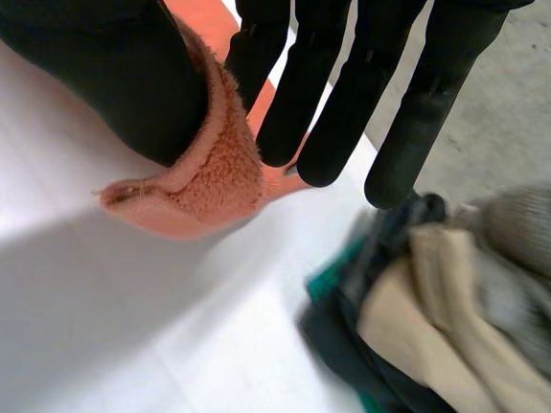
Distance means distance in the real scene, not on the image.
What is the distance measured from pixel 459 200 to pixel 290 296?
440 mm

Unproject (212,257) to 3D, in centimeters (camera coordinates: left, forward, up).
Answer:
(4.5, 26.9, -3.6)

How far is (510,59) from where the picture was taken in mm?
531

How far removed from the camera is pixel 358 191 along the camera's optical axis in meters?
0.508

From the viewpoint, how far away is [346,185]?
48.9cm

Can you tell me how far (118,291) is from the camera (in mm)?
209

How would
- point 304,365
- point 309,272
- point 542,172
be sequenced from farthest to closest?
point 542,172, point 309,272, point 304,365

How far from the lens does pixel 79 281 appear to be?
196 millimetres

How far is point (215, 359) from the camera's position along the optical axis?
9.13 inches

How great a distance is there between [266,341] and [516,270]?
0.536 feet

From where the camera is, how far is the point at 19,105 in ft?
0.718

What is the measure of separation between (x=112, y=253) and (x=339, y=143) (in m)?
0.151

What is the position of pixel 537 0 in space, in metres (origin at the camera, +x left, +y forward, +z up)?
(-0.349, 0.497, 0.275)

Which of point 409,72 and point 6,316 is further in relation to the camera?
point 409,72

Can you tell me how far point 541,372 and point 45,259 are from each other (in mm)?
271

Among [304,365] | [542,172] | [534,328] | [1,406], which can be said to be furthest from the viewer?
[542,172]

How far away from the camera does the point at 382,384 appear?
26.0cm

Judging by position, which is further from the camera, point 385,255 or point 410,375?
point 385,255

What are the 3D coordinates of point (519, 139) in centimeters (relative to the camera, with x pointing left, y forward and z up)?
(-36.3, 55.8, 10.0)

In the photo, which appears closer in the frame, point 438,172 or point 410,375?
point 410,375

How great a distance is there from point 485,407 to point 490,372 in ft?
0.078

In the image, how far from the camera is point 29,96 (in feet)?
0.741

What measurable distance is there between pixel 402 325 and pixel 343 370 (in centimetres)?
6.4
